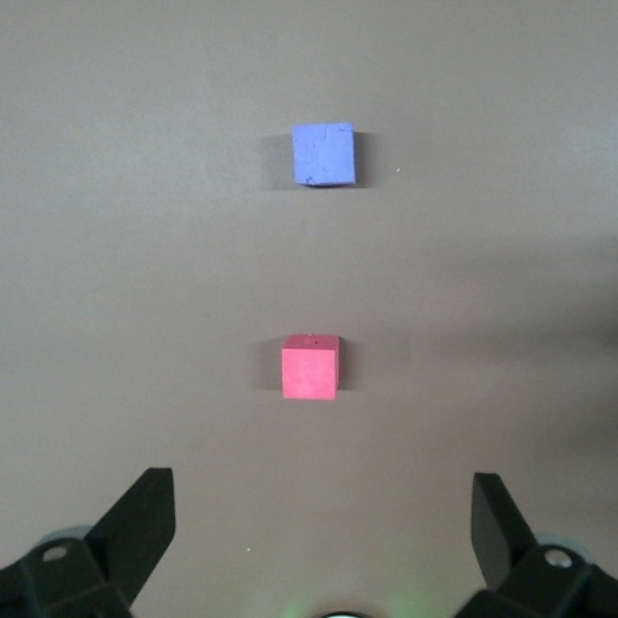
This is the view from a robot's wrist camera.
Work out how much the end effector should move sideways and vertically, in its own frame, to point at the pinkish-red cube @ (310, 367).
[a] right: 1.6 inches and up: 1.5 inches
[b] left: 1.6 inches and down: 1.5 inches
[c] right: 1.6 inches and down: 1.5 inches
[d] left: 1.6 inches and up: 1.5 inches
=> [b]
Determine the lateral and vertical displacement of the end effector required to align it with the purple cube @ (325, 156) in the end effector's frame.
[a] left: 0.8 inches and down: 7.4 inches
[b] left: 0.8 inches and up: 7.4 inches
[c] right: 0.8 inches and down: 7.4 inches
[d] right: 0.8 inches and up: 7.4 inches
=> [b]
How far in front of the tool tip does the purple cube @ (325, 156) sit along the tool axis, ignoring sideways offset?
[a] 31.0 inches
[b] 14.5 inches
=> [b]
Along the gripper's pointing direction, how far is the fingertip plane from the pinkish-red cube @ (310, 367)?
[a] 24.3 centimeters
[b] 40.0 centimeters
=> [b]
